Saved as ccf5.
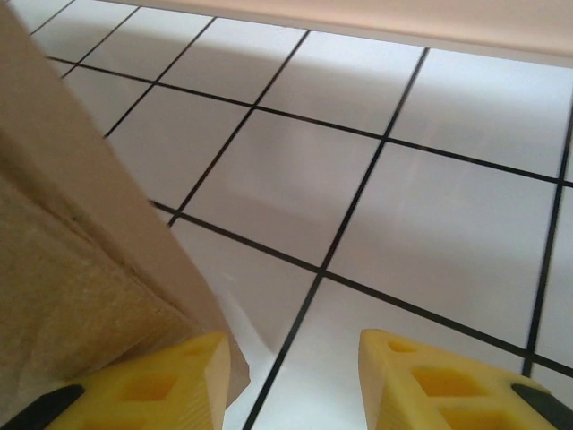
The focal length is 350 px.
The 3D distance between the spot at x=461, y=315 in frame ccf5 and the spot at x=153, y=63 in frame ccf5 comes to 312 mm.
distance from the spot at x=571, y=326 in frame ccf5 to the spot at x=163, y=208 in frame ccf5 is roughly 226 mm
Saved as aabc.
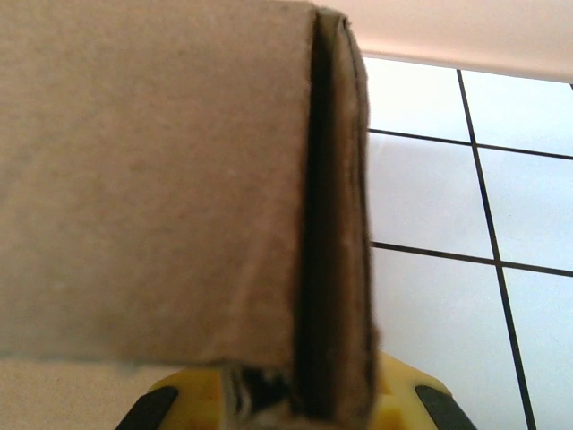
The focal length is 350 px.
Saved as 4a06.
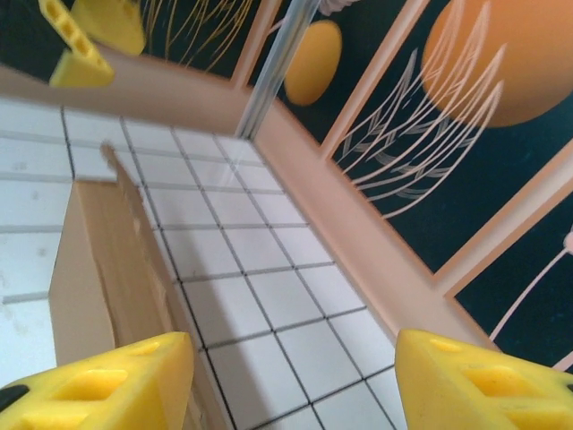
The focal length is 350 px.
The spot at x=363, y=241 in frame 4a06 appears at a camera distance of 655 mm.
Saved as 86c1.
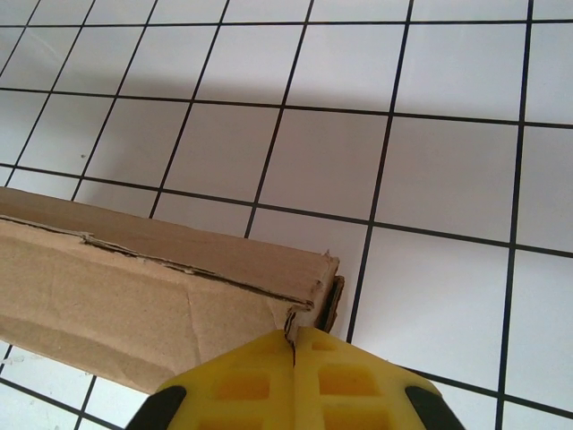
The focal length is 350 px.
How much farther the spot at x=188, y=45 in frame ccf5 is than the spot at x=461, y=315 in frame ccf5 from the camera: 155 mm.
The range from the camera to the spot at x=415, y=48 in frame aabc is 336 mm.
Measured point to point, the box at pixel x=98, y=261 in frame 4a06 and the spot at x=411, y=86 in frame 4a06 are 543 mm apart.
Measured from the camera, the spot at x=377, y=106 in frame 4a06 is 638 mm away.
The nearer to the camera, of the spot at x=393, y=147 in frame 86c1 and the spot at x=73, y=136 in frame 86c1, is the spot at x=393, y=147 in frame 86c1.
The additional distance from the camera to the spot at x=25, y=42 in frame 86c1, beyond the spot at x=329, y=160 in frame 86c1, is 163 mm.
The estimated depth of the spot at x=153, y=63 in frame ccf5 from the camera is 315 mm.
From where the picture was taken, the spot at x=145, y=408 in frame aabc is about 57 mm away.
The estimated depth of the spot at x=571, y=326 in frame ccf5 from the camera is 157 mm.
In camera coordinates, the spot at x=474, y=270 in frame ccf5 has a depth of 177 mm.
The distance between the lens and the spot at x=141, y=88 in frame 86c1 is 388 mm.
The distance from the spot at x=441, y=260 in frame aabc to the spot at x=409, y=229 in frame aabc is 26 mm.
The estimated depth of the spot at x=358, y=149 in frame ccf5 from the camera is 228 mm.
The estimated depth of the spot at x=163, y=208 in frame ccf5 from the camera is 229 mm.
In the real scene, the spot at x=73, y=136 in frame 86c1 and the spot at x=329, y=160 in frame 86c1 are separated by 291 mm, point to point.
